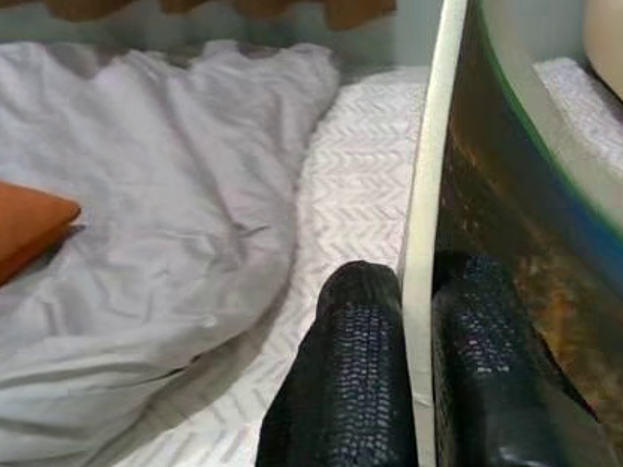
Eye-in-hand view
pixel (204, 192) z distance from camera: 68.2 cm
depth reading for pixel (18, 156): 81.2 cm
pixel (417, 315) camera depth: 7.6 cm
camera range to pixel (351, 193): 72.7 cm
